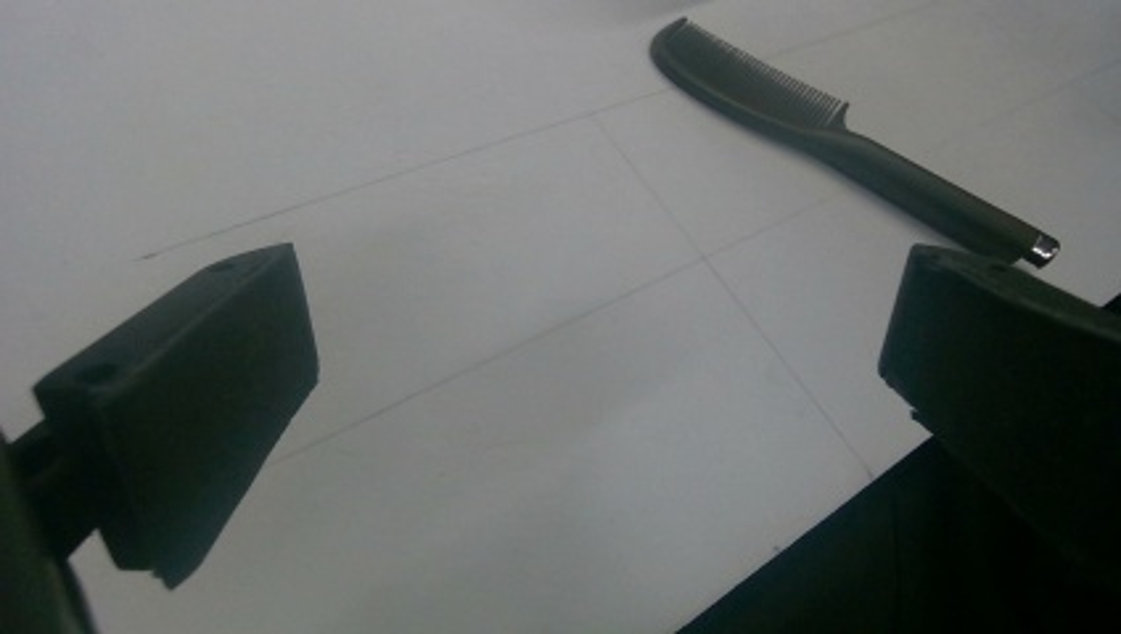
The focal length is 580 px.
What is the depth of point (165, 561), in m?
0.060
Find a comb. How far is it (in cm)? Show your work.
Pixel: (744, 88)
Edges: (654, 37), (1053, 256)
Size in the image = sqrt((1053 - 654)^2 + (256 - 37)^2) = 455 px
True size: about 21.7 cm
Distance from the camera = focal length * true size / size in the image = 580 * 21.7 / 455 = 27.7 cm
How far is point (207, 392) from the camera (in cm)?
6.6
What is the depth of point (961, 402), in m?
0.077
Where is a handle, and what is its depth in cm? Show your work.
Pixel: (974, 223)
Edges: (810, 135), (1048, 262)
Size in the image = sqrt((1048 - 810)^2 + (262 - 135)^2) = 270 px
True size: about 12.0 cm
Distance from the camera = focal length * true size / size in the image = 580 * 12.0 / 270 = 25.8 cm
